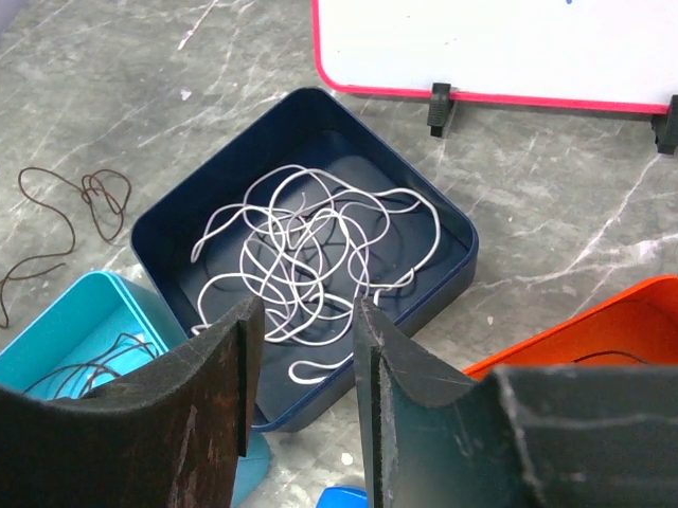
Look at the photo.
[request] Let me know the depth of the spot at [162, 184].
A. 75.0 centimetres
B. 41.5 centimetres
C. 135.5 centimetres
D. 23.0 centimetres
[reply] B.
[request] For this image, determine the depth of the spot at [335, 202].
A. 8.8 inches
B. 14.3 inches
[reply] B.
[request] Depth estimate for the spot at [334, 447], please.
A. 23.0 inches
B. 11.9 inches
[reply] B.
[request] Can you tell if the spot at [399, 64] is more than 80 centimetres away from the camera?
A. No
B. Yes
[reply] A.
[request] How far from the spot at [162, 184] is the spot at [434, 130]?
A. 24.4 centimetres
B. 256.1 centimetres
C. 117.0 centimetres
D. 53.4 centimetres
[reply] A.
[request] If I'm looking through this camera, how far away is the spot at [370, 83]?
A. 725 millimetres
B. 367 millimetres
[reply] B.
